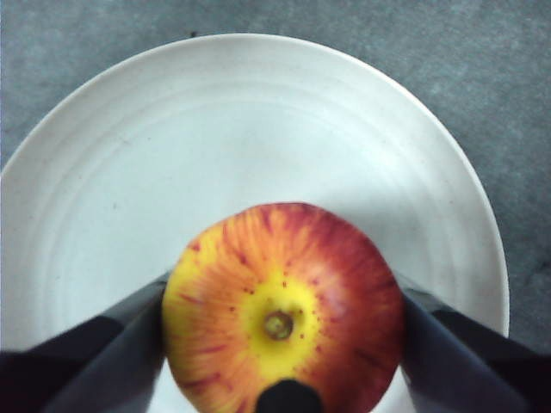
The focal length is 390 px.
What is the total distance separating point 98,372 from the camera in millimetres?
81

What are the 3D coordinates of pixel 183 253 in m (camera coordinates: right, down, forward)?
(-0.027, 0.013, 0.106)

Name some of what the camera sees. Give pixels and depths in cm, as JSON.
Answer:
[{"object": "plate", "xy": [216, 129], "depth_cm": 18.4}, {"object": "apple", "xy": [284, 319], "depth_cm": 9.5}]

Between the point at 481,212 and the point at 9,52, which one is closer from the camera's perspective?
the point at 481,212

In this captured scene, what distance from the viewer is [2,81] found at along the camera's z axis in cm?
20.2

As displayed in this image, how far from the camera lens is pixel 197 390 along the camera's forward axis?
0.308 ft

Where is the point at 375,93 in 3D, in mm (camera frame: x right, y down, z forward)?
(37, -45, 156)

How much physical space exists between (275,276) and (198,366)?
2.8 centimetres

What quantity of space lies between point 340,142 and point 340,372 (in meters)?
0.102

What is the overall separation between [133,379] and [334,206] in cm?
10.4

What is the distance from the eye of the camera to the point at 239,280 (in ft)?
0.318

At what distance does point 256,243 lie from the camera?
0.326 feet

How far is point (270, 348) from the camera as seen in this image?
0.307 ft

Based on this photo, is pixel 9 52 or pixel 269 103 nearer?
pixel 269 103

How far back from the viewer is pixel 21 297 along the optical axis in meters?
0.171

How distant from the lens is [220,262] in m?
0.099

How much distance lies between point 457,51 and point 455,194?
0.256 ft

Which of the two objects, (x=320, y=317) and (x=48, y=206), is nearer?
(x=320, y=317)
